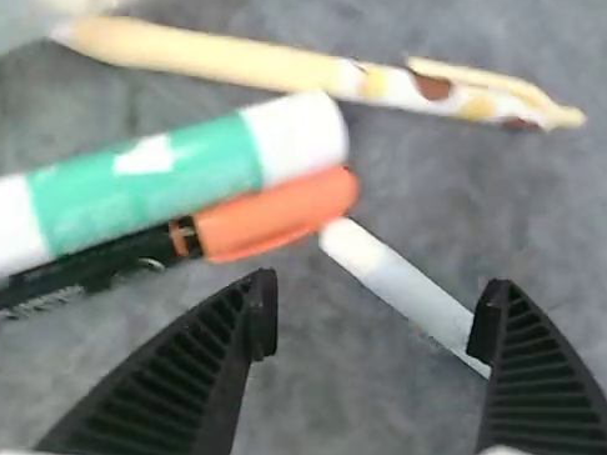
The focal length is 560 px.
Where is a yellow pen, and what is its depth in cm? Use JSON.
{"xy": [309, 73], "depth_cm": 14.9}
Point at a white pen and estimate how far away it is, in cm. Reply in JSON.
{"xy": [409, 296], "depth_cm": 16.1}
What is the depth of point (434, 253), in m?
0.165
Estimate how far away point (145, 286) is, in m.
0.141
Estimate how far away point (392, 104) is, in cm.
15.7
